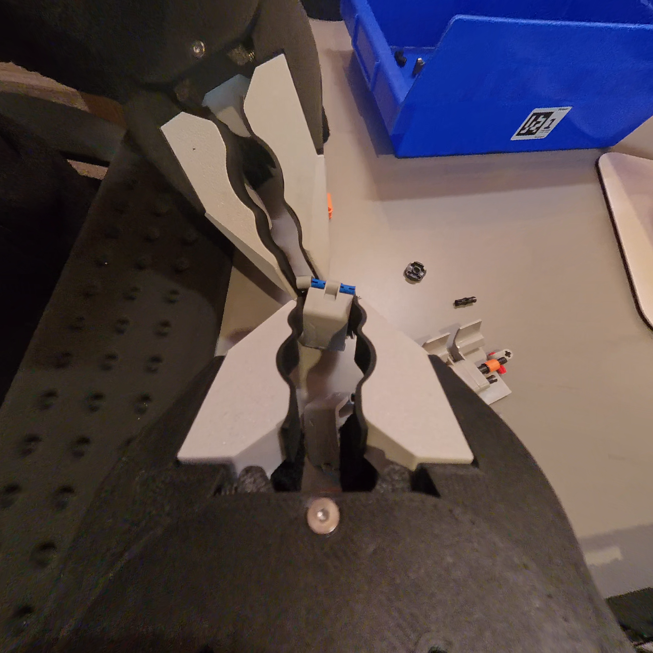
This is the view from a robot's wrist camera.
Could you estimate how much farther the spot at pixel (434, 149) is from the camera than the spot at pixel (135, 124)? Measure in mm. 137
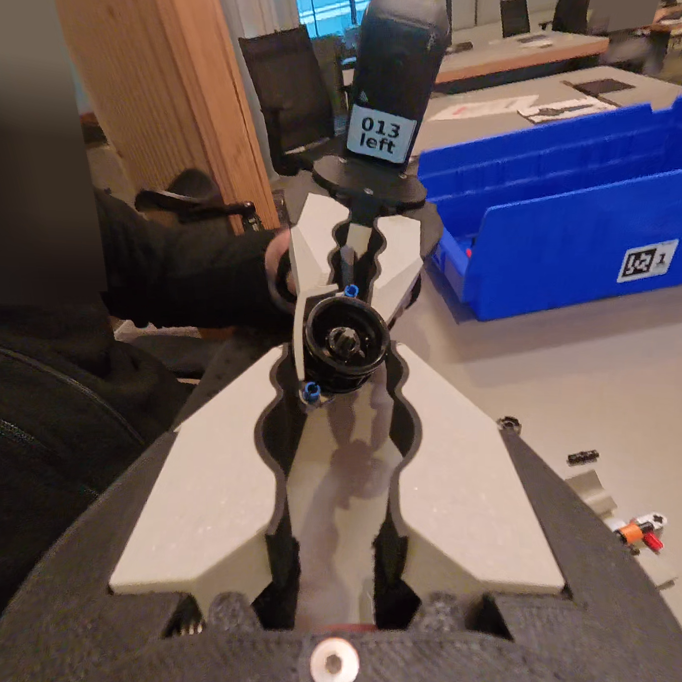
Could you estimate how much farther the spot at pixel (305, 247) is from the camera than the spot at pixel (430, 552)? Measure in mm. 136
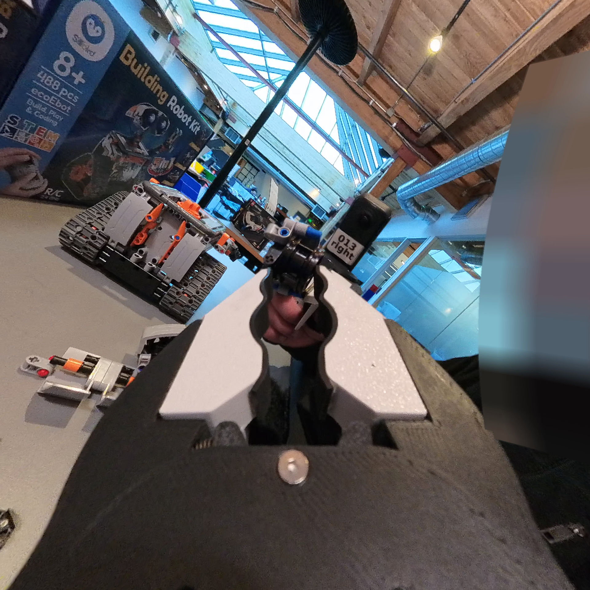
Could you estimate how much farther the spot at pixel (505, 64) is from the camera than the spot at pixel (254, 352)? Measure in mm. 2099
